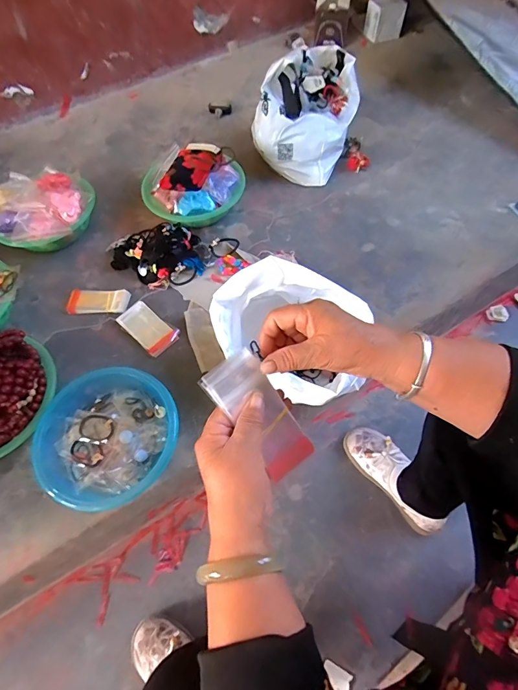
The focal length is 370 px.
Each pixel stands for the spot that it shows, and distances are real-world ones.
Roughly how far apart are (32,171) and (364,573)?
1.318 m

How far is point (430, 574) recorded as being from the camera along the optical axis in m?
0.713

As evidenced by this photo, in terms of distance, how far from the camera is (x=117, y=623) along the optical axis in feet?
2.269

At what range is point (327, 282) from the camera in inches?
24.60

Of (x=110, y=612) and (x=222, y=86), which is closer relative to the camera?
(x=110, y=612)

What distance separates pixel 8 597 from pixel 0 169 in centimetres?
109.3

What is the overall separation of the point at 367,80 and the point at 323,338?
49.64 inches

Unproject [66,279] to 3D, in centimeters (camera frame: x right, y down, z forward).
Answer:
(-44.0, -15.0, 85.6)

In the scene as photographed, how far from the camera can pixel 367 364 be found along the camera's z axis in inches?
12.74

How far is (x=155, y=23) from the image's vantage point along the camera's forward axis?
119.4 cm

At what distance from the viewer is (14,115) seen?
1.165 metres

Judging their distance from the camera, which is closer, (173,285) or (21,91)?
(173,285)

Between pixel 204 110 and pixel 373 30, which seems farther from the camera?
pixel 373 30

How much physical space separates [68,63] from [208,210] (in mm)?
779

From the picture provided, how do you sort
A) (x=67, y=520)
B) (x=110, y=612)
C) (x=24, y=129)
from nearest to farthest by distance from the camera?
1. (x=67, y=520)
2. (x=110, y=612)
3. (x=24, y=129)

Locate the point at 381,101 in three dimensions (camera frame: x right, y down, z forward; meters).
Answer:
(0.385, -0.765, 1.176)

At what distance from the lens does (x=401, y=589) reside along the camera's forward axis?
2.321 ft

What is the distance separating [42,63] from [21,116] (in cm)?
16.8

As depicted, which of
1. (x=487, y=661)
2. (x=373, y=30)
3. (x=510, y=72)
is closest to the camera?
(x=487, y=661)

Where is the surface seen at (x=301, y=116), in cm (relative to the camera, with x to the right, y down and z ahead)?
(10.4, -55.7, 91.5)

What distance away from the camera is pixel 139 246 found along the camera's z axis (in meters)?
0.849

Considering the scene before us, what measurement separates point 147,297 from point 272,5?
1300 mm

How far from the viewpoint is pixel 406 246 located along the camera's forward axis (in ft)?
2.799
